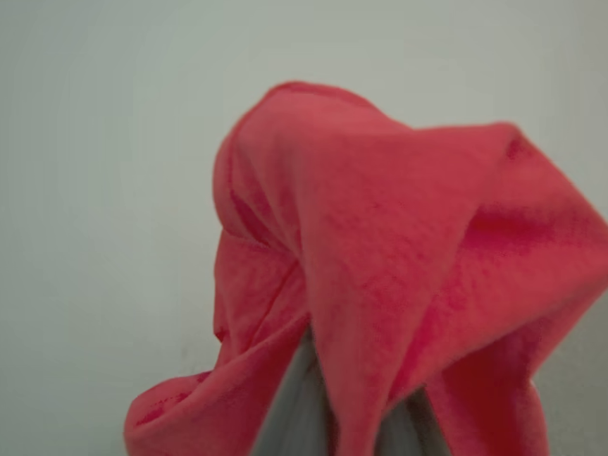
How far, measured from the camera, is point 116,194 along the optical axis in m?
0.287

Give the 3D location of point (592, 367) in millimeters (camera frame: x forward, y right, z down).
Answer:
(271, 270, 130)

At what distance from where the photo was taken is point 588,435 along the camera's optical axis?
207mm

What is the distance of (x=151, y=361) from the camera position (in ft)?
1.123

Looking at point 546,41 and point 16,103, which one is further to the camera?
point 546,41

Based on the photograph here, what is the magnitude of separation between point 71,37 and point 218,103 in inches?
3.79

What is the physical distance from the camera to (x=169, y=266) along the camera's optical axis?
31.8 cm

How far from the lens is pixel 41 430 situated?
1.065 ft

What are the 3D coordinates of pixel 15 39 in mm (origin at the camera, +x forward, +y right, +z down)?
(240, -177, -116)

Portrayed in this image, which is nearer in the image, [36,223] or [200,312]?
[36,223]

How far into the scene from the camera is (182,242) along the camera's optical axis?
12.44 inches

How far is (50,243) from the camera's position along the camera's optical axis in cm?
28.2

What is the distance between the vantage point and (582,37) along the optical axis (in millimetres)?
394

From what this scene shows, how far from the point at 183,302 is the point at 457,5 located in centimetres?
38.5

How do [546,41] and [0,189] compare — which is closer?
[0,189]

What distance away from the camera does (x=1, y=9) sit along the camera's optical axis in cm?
23.4

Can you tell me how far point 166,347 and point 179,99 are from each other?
0.222 m

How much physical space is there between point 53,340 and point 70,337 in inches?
0.50

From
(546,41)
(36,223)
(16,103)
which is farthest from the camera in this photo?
(546,41)

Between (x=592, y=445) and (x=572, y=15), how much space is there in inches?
18.16

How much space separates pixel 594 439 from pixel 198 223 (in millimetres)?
357

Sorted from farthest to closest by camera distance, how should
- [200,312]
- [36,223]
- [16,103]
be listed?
[200,312]
[36,223]
[16,103]

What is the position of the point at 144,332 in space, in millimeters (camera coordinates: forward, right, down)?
(330, -145, 96)
